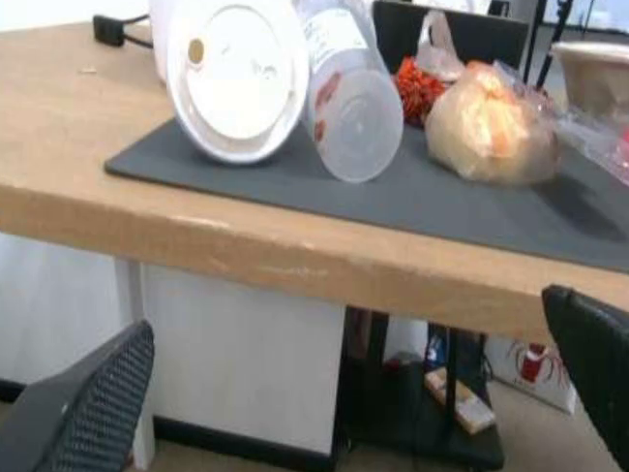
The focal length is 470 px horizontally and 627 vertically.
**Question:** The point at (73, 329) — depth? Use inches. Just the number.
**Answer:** 41.4

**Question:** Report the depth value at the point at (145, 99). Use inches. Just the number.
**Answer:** 16.5

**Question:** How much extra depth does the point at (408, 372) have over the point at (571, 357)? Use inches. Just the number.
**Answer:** 46.4

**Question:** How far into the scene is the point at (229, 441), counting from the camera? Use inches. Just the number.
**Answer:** 42.4

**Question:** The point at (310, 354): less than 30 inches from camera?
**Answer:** no

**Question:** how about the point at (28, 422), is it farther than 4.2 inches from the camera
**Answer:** no

